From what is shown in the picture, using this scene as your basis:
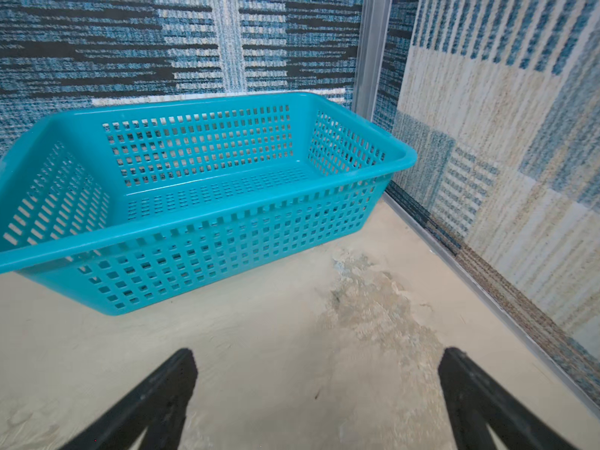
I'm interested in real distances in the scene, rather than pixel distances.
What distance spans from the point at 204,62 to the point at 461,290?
0.45m

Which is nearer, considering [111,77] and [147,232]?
[147,232]

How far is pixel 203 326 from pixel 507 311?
0.34 meters

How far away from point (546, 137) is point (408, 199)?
20.9cm

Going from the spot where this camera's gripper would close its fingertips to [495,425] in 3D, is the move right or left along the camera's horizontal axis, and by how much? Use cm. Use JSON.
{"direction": "right", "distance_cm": 4.5}

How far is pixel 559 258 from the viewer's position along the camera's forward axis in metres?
0.23

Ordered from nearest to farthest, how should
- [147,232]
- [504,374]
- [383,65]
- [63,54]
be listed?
[147,232] < [504,374] < [63,54] < [383,65]

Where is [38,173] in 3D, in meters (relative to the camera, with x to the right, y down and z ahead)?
(-0.232, -0.043, 0.241)

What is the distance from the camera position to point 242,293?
0.845ft

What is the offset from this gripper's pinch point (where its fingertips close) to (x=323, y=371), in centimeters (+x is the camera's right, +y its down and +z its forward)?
(1.2, 5.9, 10.6)

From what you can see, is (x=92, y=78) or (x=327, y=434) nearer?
(x=327, y=434)

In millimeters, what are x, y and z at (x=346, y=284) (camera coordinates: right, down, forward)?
(50, 58, 264)

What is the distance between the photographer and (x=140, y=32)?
35.3cm

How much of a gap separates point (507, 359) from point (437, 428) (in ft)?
0.30

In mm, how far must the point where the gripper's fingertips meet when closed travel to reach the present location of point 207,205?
129

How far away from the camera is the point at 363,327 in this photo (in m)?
0.23

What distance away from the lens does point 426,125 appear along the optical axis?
13.97 inches

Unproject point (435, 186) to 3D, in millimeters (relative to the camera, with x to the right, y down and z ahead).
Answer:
(201, -54, 358)

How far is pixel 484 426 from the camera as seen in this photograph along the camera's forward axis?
0.07m

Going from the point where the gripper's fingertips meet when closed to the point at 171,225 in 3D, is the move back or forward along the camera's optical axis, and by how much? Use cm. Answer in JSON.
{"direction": "forward", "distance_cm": 7.4}

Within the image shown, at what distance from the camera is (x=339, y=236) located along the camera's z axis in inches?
12.08

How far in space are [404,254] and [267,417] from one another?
21.0 cm

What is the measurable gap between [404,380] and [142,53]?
0.48m

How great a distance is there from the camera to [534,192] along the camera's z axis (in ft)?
0.78

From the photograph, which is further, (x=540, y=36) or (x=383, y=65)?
(x=383, y=65)

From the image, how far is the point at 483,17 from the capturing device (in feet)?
0.83

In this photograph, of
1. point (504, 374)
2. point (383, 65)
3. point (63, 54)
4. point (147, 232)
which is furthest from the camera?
point (383, 65)
